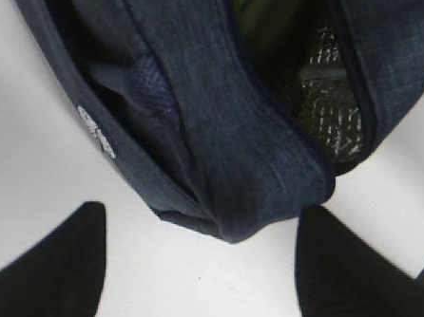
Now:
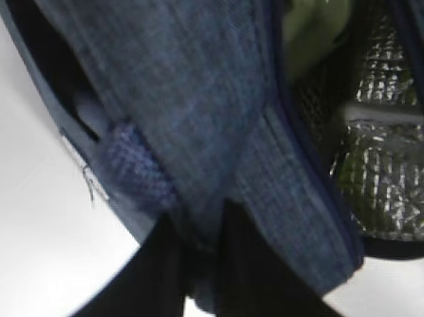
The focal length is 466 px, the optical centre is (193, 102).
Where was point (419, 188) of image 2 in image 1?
[351, 123]
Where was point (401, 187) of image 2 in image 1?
[339, 124]
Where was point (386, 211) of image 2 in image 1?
[327, 143]
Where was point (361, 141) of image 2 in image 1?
[312, 94]
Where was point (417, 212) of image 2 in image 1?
[350, 141]
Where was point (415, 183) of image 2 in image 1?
[349, 120]
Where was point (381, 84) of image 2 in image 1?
[328, 50]
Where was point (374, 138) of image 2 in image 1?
[321, 91]
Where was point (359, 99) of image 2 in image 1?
[311, 63]
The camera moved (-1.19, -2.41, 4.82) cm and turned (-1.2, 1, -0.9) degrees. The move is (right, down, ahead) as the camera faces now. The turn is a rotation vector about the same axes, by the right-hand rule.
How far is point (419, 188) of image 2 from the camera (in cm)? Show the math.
In image 1: (351, 123)
Lens distortion: small
Corrected for the turn = (351, 123) rotated by (1.2, -1, 0.9) degrees = (342, 116)
Disparity in x = 342 - 419 = -77 px
Pixels from centre = 342 - 193 = 149 px
Depth = (focal length * move right - pixels from centre * move ahead) / disparity = (466 * (-1.19) - 149 * 4.82) / (-77) = (-554.54 - 718.18) / (-77) = -1272.72 / (-77) = 16.5 cm
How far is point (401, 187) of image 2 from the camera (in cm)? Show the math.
In image 1: (339, 124)
Lens distortion: small
Corrected for the turn = (339, 124) rotated by (1.2, -1, 0.9) degrees = (330, 116)
Disparity in x = 330 - 401 = -71 px
Pixels from centre = 330 - 193 = 137 px
Depth = (focal length * move right - pixels from centre * move ahead) / disparity = (466 * (-1.19) - 137 * 4.82) / (-71) = (-554.54 - 660.34) / (-71) = -1214.88 / (-71) = 17.1 cm
